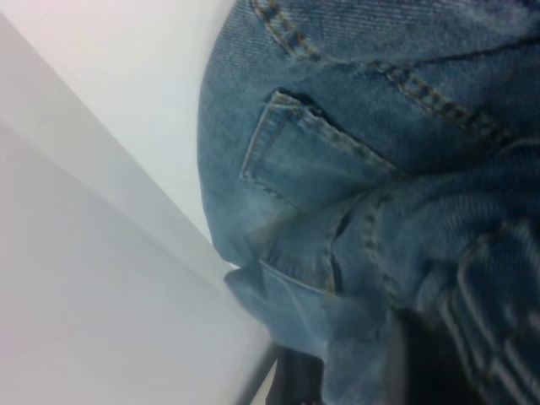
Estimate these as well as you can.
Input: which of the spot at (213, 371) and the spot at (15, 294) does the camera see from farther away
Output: The spot at (213, 371).
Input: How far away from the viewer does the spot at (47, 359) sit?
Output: About 20.6in.
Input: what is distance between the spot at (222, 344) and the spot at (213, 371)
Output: About 2.0in.
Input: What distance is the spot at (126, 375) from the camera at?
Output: About 25.6in.
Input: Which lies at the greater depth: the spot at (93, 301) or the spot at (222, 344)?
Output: The spot at (222, 344).
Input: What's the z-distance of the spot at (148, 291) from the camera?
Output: About 24.6in.
